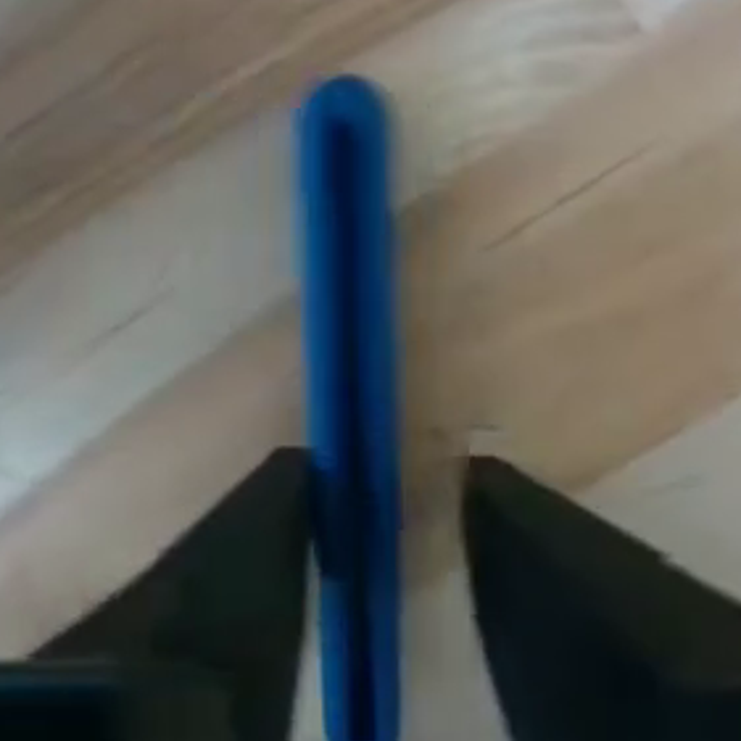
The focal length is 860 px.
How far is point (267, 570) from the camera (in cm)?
7.4
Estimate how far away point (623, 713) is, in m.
0.06
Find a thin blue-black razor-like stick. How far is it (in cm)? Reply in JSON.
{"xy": [346, 304], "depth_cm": 10.0}
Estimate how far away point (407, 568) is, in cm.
12.0
